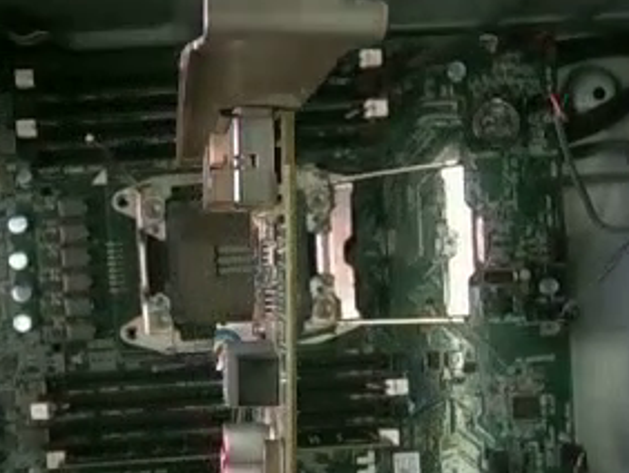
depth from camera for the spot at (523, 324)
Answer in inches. about 15.6 in
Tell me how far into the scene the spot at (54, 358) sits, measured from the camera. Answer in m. about 0.362 m
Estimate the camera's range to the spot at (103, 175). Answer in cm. about 37.1 cm
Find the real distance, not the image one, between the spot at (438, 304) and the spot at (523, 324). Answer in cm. about 3.9 cm
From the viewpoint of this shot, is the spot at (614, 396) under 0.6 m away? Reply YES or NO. YES
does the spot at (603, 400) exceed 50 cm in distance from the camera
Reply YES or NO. NO
